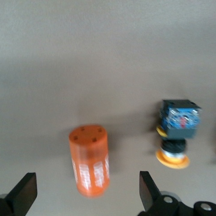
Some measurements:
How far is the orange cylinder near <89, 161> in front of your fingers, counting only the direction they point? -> Close to 31 millimeters.
